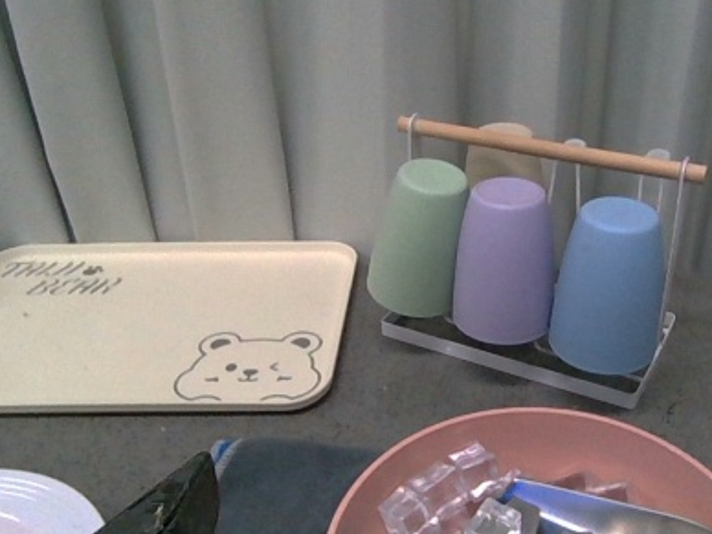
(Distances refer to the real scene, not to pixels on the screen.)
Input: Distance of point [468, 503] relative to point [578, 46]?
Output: about 456 mm
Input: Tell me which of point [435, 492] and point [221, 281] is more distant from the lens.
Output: point [221, 281]
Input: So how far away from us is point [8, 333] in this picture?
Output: about 699 mm
